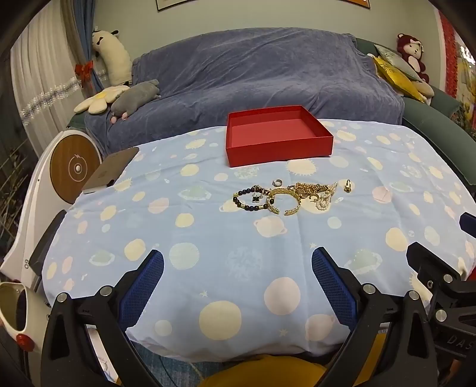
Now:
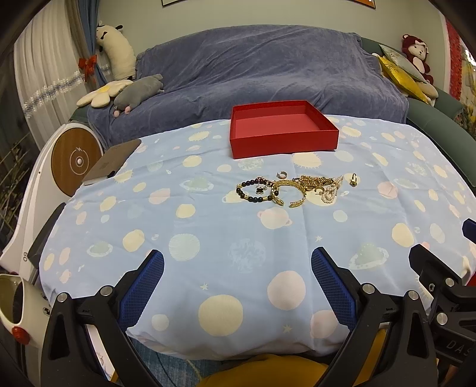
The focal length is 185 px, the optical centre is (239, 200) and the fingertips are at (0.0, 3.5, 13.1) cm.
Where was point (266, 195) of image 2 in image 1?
[262, 204]
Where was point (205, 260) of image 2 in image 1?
[204, 268]
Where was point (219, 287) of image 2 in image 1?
[218, 294]
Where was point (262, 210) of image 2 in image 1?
[258, 218]
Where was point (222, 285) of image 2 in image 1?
[221, 292]
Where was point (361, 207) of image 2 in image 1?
[355, 212]
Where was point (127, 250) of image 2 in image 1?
[129, 259]
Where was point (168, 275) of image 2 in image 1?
[170, 283]
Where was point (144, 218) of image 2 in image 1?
[144, 227]
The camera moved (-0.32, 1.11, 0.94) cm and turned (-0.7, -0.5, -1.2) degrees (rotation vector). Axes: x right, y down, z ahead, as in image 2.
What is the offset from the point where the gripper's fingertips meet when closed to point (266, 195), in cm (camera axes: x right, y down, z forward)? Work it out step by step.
Same point in image 1: (262, 204)
Lens distortion: small
Corrected for the turn = (262, 204) rotated by (0.7, 0.5, 1.2) degrees = (264, 202)
Shift in y = 202 − 195 = 7 px, too small to triangulate
Depth by eye ≈ 30.9 cm
Right of the camera ≈ 4.6 cm
Down from the camera ≈ -0.7 cm
From the fingertips = (right, down, depth) − fingertips = (4.6, -0.7, 30.9) − (0.0, 3.5, 13.1) = (4.6, -4.2, 17.8) cm
Would the fingertips close on that exact spot? no
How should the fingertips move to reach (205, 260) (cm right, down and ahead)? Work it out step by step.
Same point in image 1: (204, 268)
Lens distortion: small
Corrected for the turn = (204, 268) rotated by (0.7, 0.5, 1.2) degrees = (204, 265)
Shift in y = 265 − 260 = 5 px, too small to triangulate
Depth by eye ≈ 23.7 cm
Right of the camera ≈ -4.5 cm
Down from the camera ≈ 8.1 cm
From the fingertips = (right, down, depth) − fingertips = (-4.5, 8.1, 23.7) − (0.0, 3.5, 13.1) = (-4.5, 4.6, 10.6) cm
Would the fingertips close on that exact spot? no
